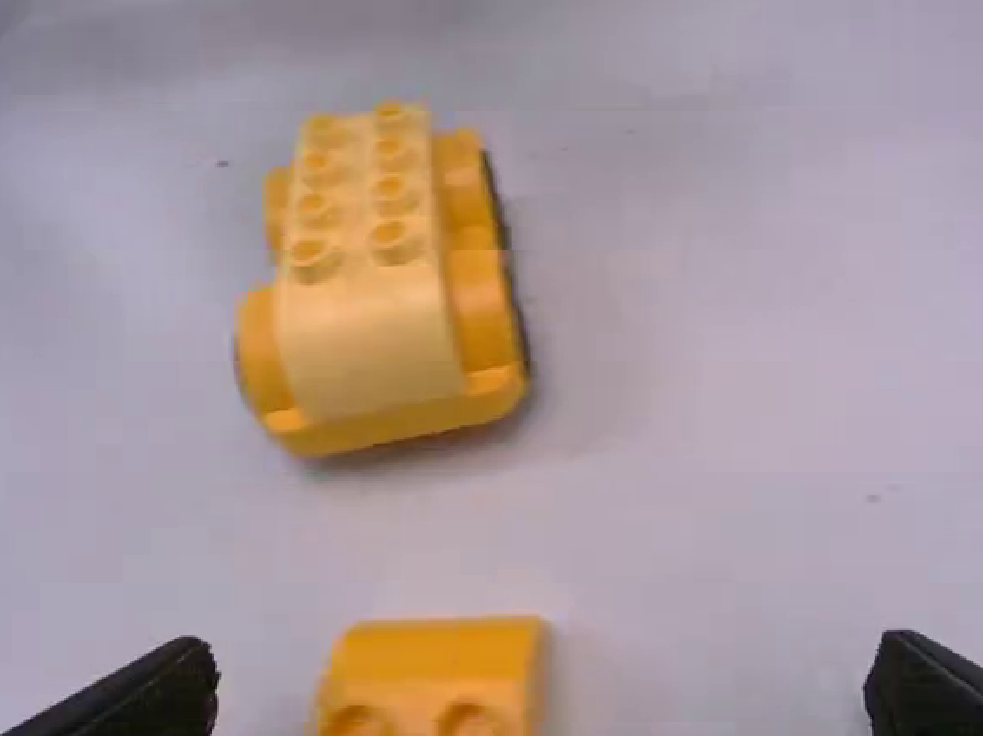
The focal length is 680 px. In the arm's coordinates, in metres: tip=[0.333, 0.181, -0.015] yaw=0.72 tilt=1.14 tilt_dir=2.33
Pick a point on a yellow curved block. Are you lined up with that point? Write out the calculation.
Yellow curved block: at (379, 339)
Spot straight below the gripper: (558, 711)
Gap right in the picture ≈ -0.031 m
Gap up in the picture ≈ 0.063 m
Picture right, in the arm's axes = (cos(yaw), sin(yaw)) = (cos(0.72), sin(0.72)) = (0.752, 0.659)
Picture up, in the arm's axes = (-sin(yaw), cos(yaw)) = (-0.659, 0.752)
Move = gap right × picture right + gap up × picture up = -0.031 × (0.752, 0.659) + 0.063 × (-0.659, 0.752) = (-0.065, 0.027) m
Target = tip + move = (0.333, 0.181) + (-0.065, 0.027) = (0.268, 0.208) m
Length of the move = √((-0.065)² + 0.027²) = 0.070 m
Lined up (within 0.02 m)? 0.070 ≥ 0.02, so no
